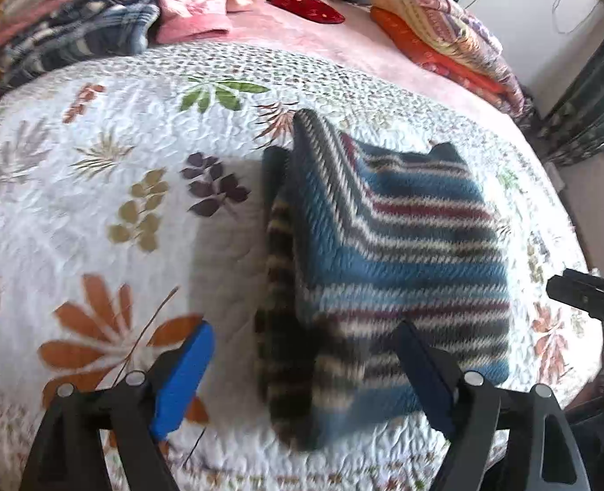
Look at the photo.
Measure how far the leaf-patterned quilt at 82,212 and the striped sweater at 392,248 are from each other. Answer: 299 mm.
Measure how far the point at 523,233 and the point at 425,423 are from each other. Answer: 407 mm.
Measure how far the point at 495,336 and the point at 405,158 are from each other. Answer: 205 mm.
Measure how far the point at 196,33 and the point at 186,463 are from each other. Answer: 652 mm.
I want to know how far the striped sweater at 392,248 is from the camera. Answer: 215 mm.
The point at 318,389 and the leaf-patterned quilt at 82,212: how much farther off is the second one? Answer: 79 mm.
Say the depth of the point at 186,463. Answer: 144 mm.
